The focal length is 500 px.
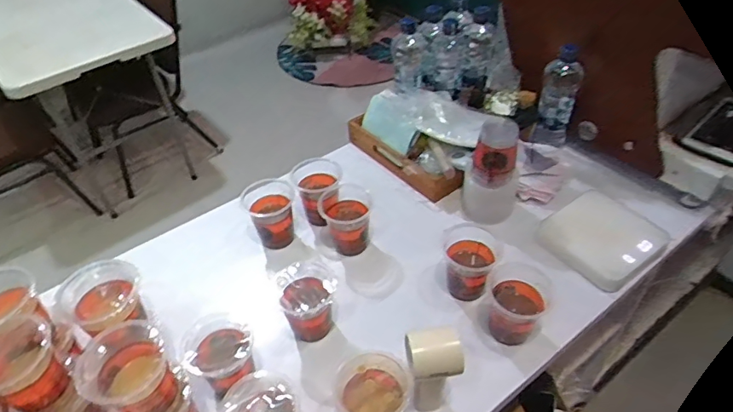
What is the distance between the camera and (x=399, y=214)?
0.948m

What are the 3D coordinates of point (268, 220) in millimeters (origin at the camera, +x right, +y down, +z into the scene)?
(-160, 24, 823)

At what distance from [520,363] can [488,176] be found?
0.979 feet

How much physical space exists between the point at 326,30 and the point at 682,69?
7.083 feet

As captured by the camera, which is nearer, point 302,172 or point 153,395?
point 153,395

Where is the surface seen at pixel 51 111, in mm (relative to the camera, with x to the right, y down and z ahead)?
(-1338, -400, 2129)

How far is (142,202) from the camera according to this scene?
2314 mm

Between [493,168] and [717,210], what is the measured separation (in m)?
0.425

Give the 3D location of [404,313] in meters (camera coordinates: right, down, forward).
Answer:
(0.058, 0.164, 0.760)

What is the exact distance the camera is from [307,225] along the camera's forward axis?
0.896m

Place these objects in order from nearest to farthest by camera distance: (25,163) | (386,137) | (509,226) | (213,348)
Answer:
(213,348) → (509,226) → (386,137) → (25,163)

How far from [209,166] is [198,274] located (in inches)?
59.25

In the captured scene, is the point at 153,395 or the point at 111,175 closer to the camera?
the point at 153,395

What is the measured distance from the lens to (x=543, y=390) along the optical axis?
1.019 metres

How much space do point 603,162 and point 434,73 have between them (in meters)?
0.370

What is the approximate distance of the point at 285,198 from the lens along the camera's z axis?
34.18 inches

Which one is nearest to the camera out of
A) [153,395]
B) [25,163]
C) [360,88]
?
[153,395]

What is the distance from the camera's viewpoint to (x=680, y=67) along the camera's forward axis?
0.868m

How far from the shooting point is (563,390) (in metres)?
1.066

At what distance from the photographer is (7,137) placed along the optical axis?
6.781 ft

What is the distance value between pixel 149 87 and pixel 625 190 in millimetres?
1866

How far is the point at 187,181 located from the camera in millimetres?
2339
